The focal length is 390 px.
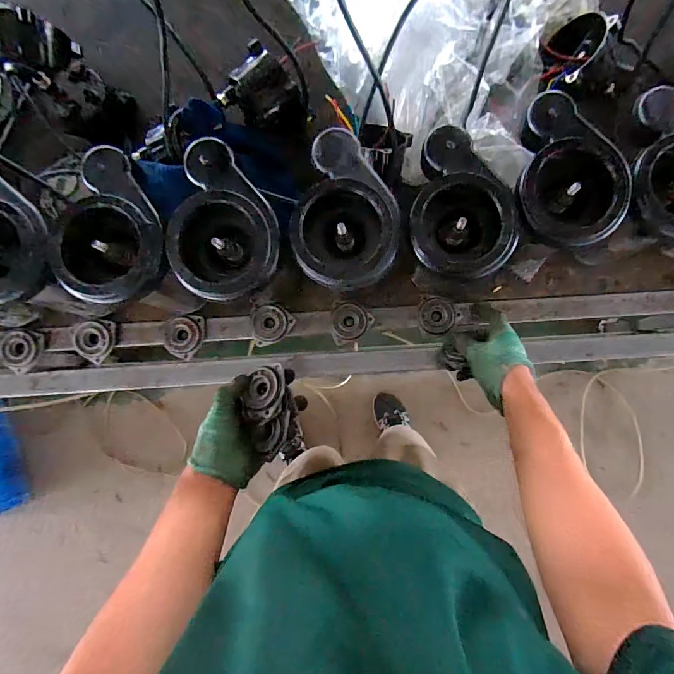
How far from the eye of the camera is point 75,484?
152.6cm

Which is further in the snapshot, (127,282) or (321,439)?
(321,439)

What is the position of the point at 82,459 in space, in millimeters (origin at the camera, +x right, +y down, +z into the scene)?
(-896, 444, 1504)

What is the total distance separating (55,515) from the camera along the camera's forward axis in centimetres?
154.2

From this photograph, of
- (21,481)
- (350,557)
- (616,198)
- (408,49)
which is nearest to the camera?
(350,557)

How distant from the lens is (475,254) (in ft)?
1.433

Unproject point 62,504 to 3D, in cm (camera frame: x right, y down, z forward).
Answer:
(-98.7, 61.6, 153.6)

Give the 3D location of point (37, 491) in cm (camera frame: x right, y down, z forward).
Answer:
(-105.4, 55.6, 151.7)

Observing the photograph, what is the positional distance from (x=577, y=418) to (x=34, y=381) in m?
1.468

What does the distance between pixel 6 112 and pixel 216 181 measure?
49.8cm

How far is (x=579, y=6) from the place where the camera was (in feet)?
1.714

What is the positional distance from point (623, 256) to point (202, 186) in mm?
583

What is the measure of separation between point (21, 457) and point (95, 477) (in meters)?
0.233

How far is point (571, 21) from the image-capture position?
0.525m

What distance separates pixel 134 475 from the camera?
1.511 metres

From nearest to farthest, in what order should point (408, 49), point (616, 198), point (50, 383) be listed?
point (616, 198) < point (408, 49) < point (50, 383)

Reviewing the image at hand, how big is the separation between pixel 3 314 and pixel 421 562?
2.299 feet

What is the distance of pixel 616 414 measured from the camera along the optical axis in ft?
4.011

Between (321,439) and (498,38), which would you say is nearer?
(498,38)

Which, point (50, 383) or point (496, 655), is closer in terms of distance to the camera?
point (496, 655)

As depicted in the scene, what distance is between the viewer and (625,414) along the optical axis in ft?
3.982

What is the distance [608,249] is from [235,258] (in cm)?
52.6

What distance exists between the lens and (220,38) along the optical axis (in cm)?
66.0
